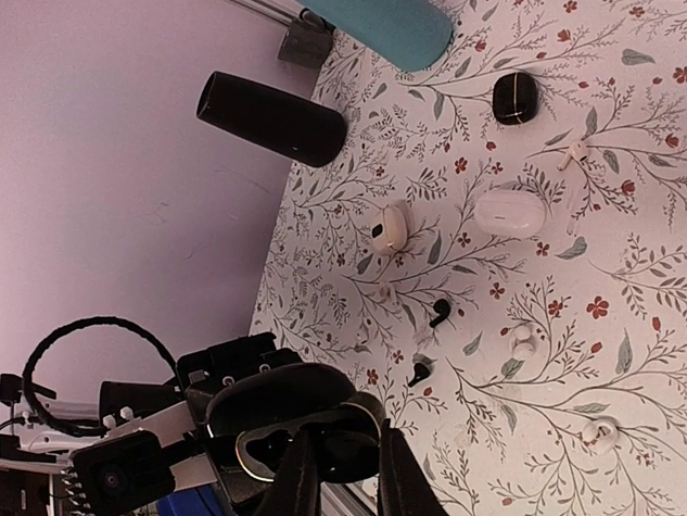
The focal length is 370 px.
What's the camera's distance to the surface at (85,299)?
~56.8 cm
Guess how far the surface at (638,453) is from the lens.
~17.3 cm
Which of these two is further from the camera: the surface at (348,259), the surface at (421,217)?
The surface at (348,259)
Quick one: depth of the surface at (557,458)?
~22.2 cm
